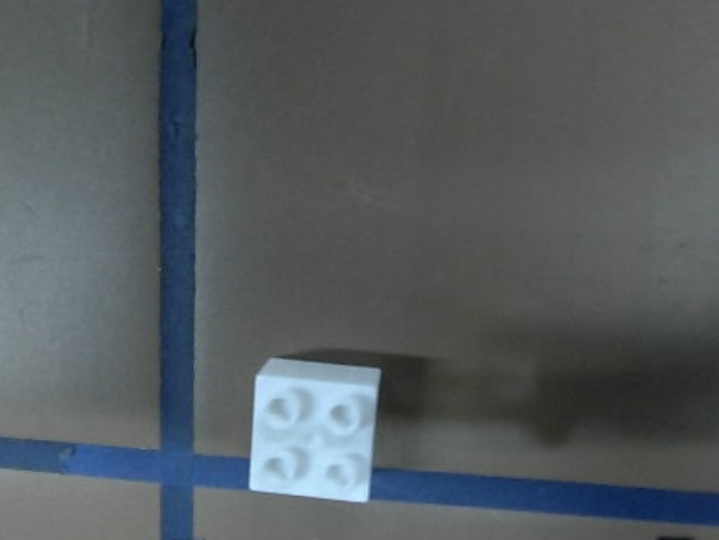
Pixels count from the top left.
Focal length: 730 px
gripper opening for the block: 0.031 meters
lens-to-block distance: 0.189 meters
